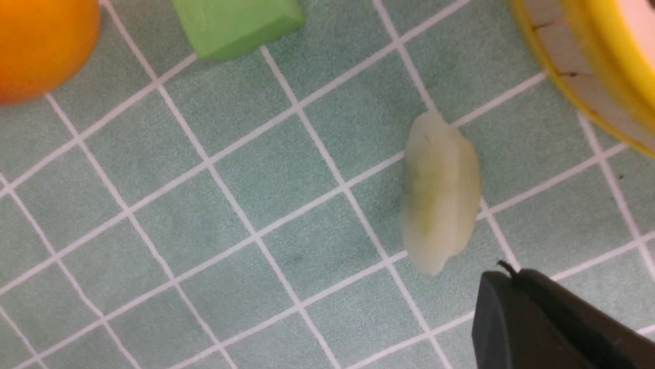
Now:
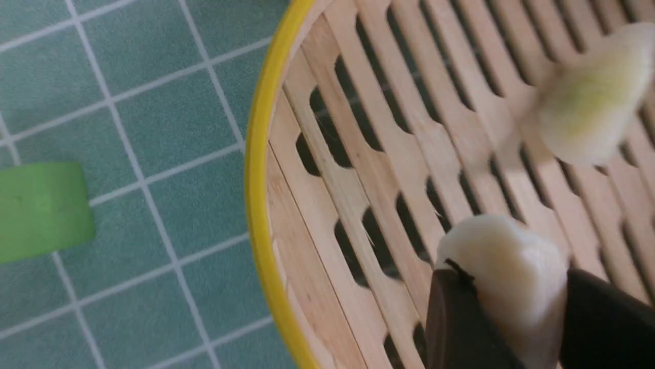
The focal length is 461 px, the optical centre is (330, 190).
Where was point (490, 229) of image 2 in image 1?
moved
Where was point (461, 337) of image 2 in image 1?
on the gripper
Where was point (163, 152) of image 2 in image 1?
out of view
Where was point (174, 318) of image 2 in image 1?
[409, 121]
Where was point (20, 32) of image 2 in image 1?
out of view
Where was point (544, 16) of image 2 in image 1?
out of view
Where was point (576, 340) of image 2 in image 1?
on the gripper
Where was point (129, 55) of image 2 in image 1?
out of view
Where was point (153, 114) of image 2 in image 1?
out of view
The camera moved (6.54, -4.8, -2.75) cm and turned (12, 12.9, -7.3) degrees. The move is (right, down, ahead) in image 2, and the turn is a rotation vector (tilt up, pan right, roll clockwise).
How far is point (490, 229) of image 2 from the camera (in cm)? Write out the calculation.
Same point in image 1: it moved, so can't triangulate
Estimated depth ≈ 11.5 cm
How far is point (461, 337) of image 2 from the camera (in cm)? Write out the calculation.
Same point in image 1: it moves with the camera, so can't triangulate
Estimated depth ≈ 8.8 cm
